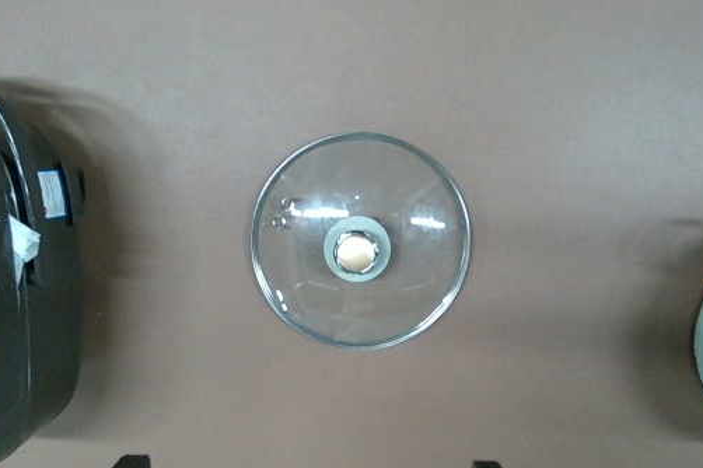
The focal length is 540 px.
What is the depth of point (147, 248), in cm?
61.6
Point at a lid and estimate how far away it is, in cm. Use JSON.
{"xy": [362, 226], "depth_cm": 56.6}
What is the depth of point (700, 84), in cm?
55.3
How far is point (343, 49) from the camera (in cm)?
56.2
